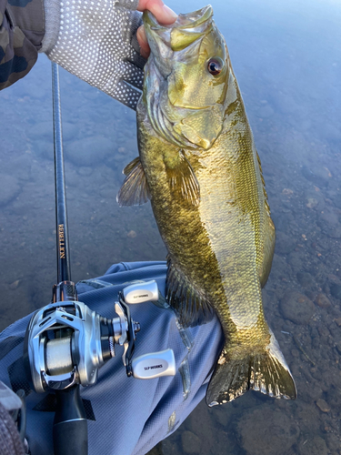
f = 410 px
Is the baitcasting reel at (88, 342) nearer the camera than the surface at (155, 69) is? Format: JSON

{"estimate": true}

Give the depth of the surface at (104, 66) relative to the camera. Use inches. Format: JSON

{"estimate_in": 17.7}

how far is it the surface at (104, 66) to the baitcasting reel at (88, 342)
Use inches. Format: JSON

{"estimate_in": 11.6}

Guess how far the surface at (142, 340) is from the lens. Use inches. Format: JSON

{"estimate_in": 16.3}

